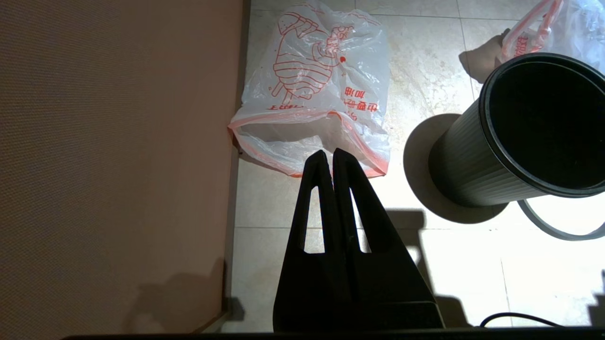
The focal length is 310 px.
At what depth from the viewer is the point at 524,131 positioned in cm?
67.2

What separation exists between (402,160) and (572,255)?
44.0 cm

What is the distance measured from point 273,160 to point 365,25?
45.1 cm

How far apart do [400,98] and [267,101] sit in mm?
342

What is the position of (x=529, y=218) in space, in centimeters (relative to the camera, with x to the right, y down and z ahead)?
(54.1, 11.0, 72.1)

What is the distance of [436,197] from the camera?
0.731 meters

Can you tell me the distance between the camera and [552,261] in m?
0.695

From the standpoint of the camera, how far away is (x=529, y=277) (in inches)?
26.94

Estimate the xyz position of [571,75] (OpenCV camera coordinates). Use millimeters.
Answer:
(477, -171, 537)

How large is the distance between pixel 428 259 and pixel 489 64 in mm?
549

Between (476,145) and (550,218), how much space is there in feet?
1.224

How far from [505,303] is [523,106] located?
42.7 cm

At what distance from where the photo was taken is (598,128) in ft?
1.809

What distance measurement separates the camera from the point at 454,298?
669mm

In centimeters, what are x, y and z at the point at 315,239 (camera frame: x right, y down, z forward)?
(3.3, 15.2, 70.1)

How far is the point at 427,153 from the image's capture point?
0.761m

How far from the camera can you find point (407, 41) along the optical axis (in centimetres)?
82.7

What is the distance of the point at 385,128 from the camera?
2.537 ft
